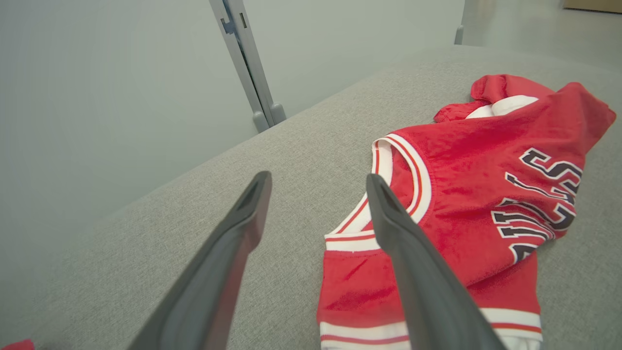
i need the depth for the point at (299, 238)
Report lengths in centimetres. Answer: 23.4
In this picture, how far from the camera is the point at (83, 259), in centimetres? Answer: 27.2
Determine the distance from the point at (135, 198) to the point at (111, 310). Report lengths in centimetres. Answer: 54.2
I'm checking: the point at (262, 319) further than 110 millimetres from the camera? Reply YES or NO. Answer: YES
